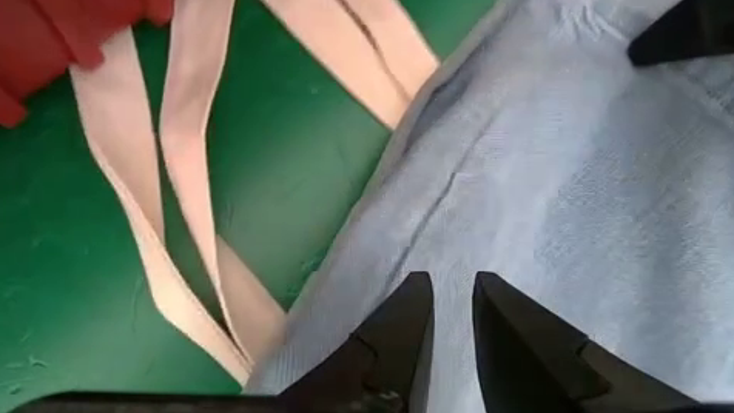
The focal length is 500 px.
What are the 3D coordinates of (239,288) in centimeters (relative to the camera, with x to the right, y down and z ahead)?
(-4.8, 3.1, 19.1)

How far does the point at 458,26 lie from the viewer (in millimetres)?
235

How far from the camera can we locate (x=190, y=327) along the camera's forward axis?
18.4 cm

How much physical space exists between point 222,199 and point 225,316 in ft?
0.146

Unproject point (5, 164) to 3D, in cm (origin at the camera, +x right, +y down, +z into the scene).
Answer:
(-12.8, -1.5, 18.1)

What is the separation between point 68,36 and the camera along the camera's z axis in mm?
165

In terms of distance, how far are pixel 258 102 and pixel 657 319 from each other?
190 millimetres

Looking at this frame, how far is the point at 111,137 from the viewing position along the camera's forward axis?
0.189 metres

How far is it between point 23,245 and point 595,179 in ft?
0.734

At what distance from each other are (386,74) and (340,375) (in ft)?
0.584

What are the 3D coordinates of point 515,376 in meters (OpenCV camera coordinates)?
(0.022, 0.025, 0.072)

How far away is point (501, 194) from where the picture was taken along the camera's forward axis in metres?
0.203

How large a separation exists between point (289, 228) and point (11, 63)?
0.104 meters

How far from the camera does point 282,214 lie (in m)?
0.200

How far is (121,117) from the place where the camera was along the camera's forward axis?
191mm

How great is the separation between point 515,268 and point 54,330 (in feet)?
0.556

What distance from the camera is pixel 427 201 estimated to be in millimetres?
192

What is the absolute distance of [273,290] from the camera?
0.636ft
